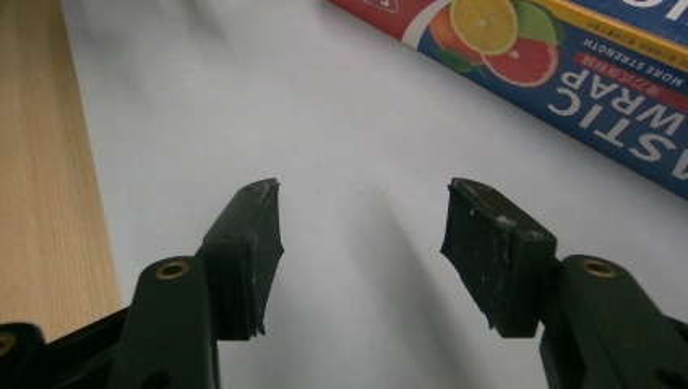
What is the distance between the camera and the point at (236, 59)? 21 centimetres
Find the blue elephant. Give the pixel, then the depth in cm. There isn't a blue elephant in this view.
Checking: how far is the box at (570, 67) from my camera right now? 13 centimetres
